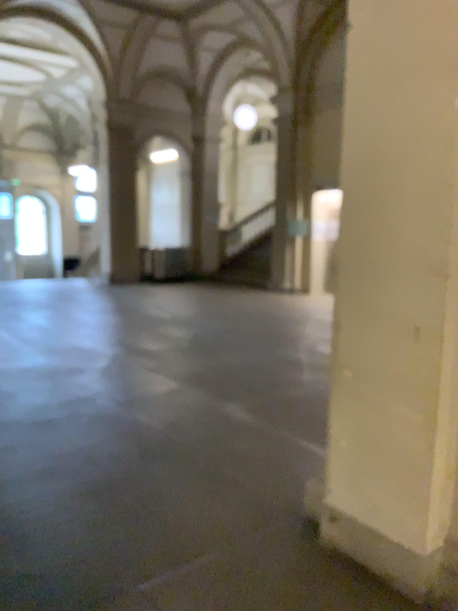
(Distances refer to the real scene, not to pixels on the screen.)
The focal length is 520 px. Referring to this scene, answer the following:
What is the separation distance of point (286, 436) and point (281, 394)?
95 centimetres

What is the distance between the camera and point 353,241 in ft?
7.72

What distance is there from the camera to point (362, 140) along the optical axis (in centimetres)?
227

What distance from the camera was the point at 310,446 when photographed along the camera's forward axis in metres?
3.81

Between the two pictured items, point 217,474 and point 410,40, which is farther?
point 217,474

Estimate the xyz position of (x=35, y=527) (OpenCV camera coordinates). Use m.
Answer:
(-1.01, 1.16, 2.70)

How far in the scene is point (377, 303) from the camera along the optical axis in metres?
2.28

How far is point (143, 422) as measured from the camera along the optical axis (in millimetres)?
4164

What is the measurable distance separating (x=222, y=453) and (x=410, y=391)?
181cm

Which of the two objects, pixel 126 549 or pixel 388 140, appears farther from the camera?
pixel 126 549

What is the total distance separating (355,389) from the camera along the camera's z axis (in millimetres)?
2410

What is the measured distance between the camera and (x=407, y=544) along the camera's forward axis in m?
2.24

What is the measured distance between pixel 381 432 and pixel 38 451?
2.43 m

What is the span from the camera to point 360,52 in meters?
2.26

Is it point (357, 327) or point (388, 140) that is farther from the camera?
point (357, 327)

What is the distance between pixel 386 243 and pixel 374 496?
114 cm

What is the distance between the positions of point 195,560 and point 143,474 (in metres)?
0.93

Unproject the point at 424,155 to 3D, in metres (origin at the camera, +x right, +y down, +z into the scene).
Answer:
(0.77, -0.59, 2.05)

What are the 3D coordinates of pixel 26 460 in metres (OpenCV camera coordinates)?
(-1.35, 1.04, 3.45)

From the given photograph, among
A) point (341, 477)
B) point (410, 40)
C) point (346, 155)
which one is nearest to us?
point (410, 40)

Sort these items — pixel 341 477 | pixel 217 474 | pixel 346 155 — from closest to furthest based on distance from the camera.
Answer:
pixel 346 155
pixel 341 477
pixel 217 474

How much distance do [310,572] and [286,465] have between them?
3.65 ft

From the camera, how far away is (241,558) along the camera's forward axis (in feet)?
8.14
